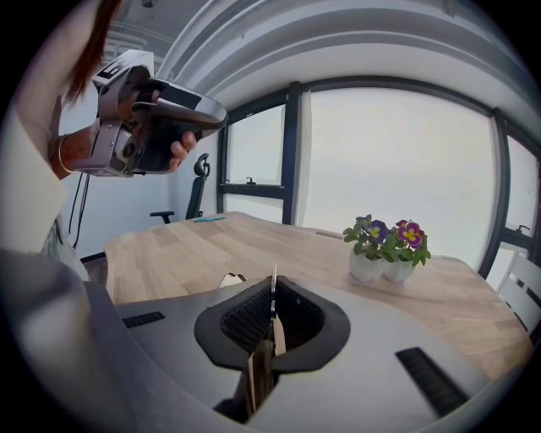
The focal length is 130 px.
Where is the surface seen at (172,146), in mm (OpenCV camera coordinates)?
(-120, -80, 114)

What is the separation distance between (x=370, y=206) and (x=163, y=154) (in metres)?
0.986

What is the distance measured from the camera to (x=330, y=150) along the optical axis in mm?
812

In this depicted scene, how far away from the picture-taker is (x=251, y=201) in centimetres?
124.4

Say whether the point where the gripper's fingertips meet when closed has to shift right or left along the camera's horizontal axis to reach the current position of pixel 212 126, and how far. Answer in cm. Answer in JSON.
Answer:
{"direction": "left", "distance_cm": 6.9}

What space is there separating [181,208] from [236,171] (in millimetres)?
1059

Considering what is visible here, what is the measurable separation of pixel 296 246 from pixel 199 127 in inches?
16.40

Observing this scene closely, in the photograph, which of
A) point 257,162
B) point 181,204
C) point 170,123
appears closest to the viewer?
point 170,123

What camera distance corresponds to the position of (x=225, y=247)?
1.306ft

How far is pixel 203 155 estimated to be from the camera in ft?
2.816

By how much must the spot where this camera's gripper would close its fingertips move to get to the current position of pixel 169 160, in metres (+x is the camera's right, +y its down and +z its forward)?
(-0.126, -0.122, 0.020)

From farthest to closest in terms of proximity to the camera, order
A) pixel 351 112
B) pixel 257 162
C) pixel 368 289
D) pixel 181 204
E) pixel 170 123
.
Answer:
pixel 181 204 > pixel 257 162 > pixel 351 112 > pixel 368 289 > pixel 170 123

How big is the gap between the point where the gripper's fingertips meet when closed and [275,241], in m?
0.365

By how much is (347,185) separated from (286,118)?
2.179 ft

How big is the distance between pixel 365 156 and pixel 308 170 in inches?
16.47

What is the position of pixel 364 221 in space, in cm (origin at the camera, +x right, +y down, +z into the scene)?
(20.6, 1.4, 25.8)

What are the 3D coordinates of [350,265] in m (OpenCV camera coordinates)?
(0.193, 0.128, 0.286)

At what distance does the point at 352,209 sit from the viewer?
31.59 inches

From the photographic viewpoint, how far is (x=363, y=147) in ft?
2.245

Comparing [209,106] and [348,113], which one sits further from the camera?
[348,113]

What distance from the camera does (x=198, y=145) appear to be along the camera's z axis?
43.25 inches

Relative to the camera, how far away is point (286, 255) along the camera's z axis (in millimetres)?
376

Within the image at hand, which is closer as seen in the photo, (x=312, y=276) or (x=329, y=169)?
(x=312, y=276)

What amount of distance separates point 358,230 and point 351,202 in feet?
2.156

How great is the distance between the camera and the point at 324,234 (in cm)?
55.5

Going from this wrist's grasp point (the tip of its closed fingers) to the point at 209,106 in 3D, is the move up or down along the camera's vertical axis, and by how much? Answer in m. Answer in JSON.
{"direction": "up", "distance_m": 0.173}

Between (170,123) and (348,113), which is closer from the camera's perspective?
(170,123)
